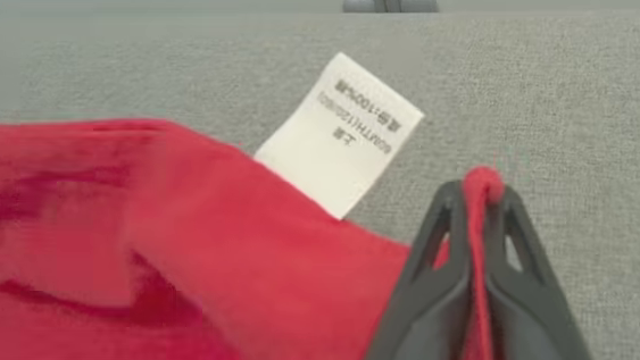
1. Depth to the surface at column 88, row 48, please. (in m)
0.366 meters
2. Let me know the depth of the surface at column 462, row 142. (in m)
0.212 meters
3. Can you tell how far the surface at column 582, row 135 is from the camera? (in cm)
19.8 centimeters
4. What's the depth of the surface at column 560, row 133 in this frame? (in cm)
20.2 centimeters
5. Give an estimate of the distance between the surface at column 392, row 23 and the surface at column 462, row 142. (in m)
0.129 meters
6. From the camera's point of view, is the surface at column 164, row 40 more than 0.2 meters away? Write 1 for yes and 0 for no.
1
